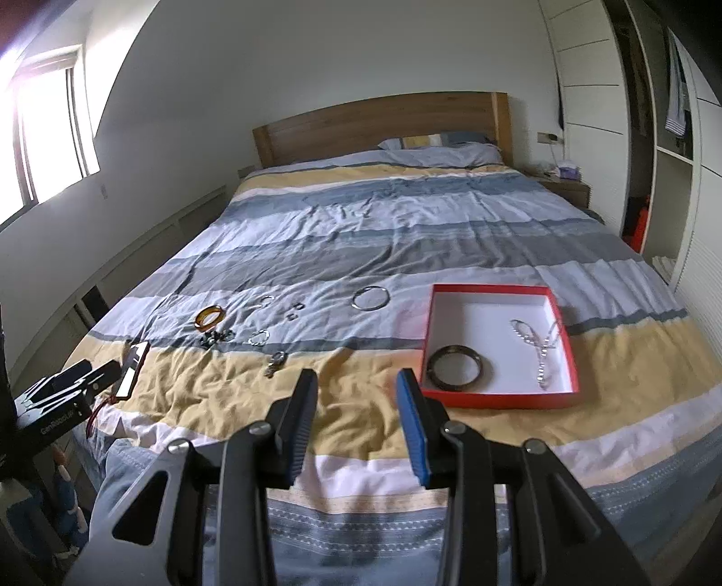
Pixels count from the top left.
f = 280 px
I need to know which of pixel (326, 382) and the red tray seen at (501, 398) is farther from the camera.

My answer is pixel (326, 382).

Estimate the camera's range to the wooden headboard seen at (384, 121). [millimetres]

It's roughly 1558 mm from the lens.

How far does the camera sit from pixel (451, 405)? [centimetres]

I'd estimate 29.8 cm.

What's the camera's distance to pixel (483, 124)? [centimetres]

Looks like 142.8 cm.

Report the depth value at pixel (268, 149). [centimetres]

Around 177.8 cm.

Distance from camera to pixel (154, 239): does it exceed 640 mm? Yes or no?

Yes.

